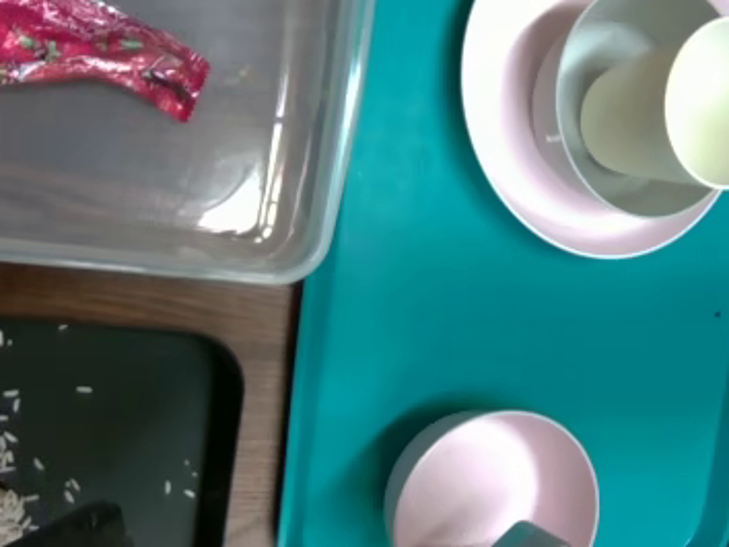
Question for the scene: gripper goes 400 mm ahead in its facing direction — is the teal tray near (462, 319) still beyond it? no
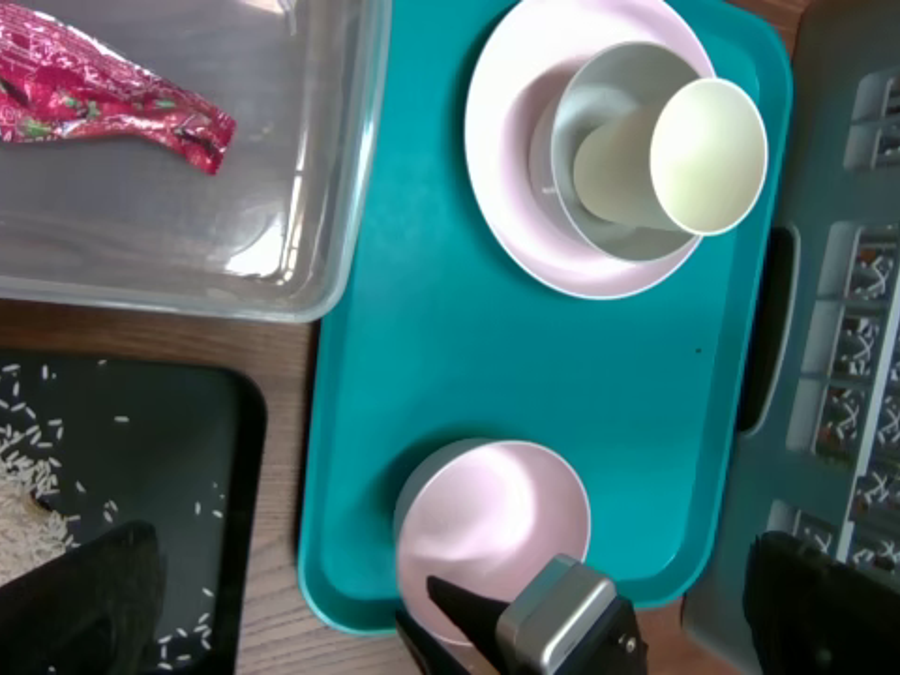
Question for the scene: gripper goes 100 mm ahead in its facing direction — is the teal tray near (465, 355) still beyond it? yes
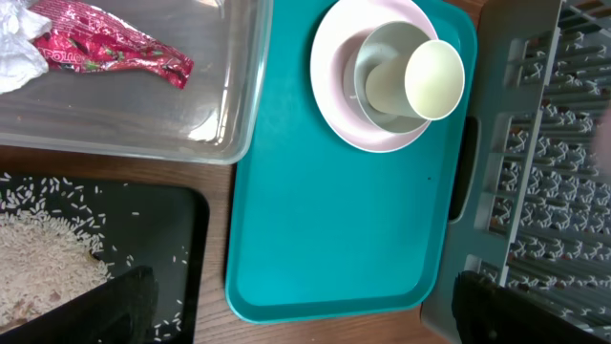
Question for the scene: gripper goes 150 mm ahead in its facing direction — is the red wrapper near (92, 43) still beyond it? yes
